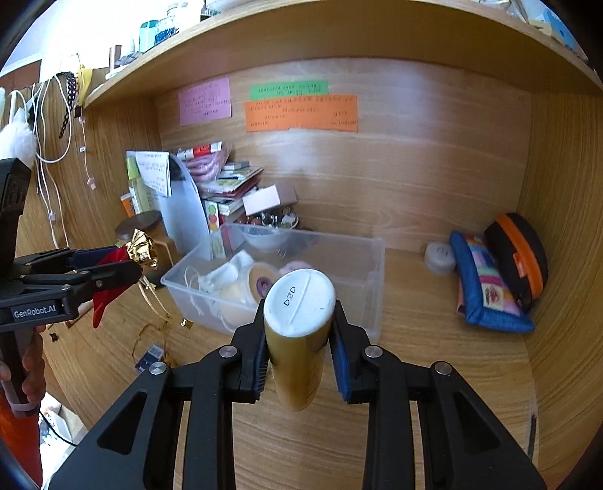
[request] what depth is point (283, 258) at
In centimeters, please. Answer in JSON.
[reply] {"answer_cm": 38.2}
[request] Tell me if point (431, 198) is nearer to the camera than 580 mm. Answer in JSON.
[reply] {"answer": true}
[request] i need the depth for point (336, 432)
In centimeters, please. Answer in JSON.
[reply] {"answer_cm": 16.8}
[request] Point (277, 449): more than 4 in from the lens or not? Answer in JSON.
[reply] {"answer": true}
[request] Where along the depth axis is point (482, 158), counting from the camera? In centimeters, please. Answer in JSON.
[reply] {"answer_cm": 27.2}
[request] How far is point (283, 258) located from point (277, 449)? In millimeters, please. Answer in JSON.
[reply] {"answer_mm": 283}
